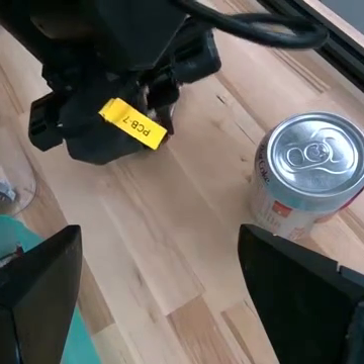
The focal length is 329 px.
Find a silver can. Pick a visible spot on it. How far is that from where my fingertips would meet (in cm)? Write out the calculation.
Where the fingertips would meet: pixel (165, 237), depth ≈ 10.9 cm
Silver can: pixel (310, 172), depth ≈ 18.7 cm
Ahead = object depth - fingertip depth = 18.7 - 10.9 = 7.8 cm
Right of the fingertips ≈ 9.0 cm
Down from the fingertips ≈ -2.4 cm
Straight-line distance = √(ahead² + right² + down²) = √(7.8² + 9.0² + (-2.4)²) = 12.1 cm
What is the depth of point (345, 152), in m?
0.185
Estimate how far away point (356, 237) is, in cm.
27.7
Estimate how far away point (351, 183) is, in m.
0.179
